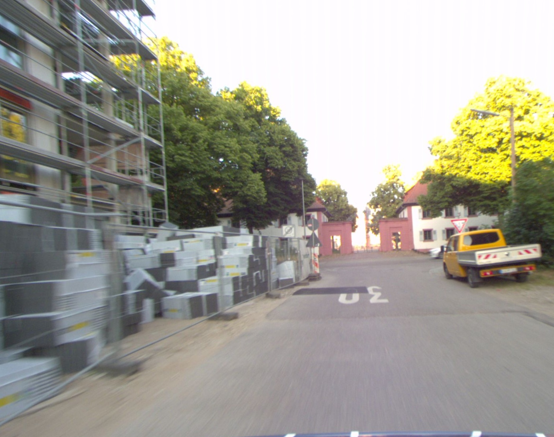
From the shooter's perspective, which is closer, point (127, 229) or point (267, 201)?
point (127, 229)

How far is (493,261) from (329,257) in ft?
112

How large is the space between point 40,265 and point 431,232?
46.2 m

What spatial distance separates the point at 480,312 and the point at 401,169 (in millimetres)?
61242

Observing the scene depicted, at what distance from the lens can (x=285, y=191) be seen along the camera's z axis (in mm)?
38959

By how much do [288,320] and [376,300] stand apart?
11.0 ft

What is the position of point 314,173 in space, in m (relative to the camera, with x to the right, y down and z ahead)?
(4.42, -4.77, 39.40)

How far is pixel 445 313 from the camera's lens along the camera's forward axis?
305 inches

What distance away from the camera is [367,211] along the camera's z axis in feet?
157

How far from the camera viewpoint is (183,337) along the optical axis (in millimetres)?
7657

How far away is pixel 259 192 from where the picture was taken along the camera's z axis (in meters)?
30.2

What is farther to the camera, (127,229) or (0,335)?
(127,229)

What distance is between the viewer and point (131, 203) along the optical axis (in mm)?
18155

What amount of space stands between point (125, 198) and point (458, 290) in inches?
584

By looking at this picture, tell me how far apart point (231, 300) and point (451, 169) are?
28335 millimetres

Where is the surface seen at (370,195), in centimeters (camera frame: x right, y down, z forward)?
(1774, -430, 6526)

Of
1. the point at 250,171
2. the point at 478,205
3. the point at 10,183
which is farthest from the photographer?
the point at 478,205

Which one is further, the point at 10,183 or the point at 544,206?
the point at 10,183

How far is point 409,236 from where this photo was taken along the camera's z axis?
45759mm

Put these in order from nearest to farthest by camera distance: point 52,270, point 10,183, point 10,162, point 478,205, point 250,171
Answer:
point 52,270
point 10,183
point 10,162
point 250,171
point 478,205

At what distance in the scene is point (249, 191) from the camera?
29.1 meters

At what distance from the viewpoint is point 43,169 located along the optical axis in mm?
13400

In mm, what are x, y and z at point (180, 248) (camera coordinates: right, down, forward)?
(-2836, 988, 12152)
